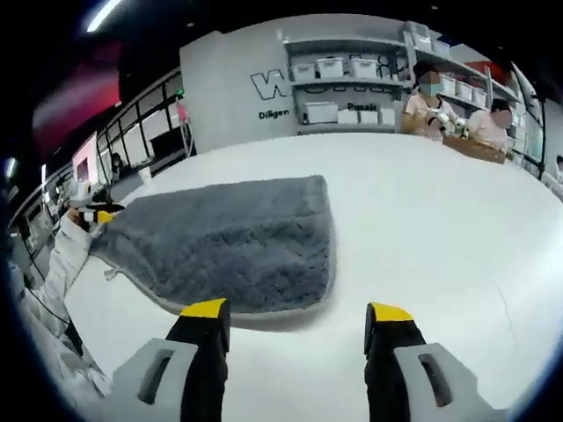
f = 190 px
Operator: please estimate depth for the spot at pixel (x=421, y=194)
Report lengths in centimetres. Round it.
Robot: Around 28 centimetres.
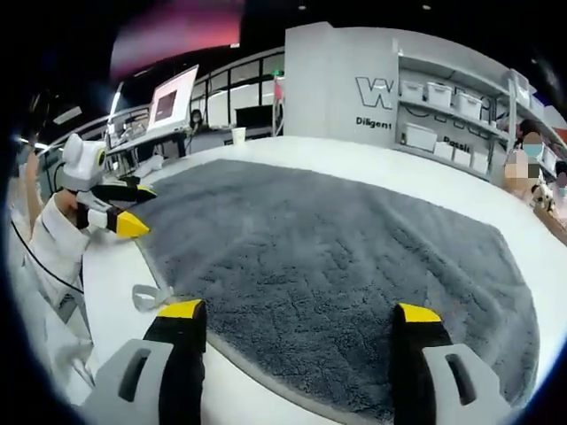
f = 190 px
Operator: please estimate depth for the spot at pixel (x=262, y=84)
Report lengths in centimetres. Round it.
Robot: Around 322 centimetres.
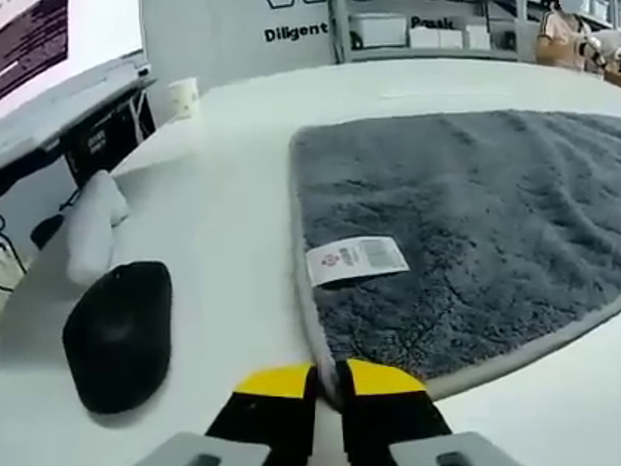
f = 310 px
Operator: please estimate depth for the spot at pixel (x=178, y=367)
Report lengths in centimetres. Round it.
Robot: Around 13 centimetres.
